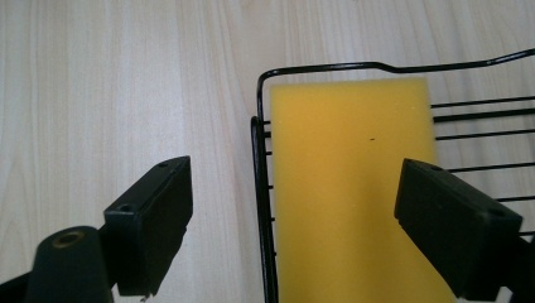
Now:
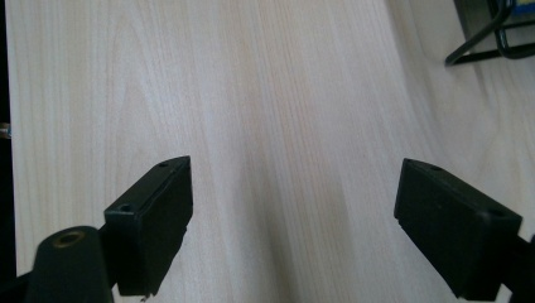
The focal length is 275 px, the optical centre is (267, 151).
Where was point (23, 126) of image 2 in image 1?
out of view
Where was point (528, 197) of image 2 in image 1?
out of view
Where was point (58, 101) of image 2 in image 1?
out of view
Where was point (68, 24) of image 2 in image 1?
out of view
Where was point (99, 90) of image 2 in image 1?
out of view
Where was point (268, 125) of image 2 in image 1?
out of view
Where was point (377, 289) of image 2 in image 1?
out of view
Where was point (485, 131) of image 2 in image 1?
out of view
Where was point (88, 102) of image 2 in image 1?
out of view
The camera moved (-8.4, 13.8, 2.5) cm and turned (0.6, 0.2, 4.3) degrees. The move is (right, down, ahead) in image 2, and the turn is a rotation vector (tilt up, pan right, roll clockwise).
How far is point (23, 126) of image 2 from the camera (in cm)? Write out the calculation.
Same point in image 1: out of view, so can't triangulate
Depth by eye: about 15.2 cm
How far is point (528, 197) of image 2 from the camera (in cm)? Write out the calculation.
Same point in image 1: out of view, so can't triangulate
Depth by eye: about 13.5 cm
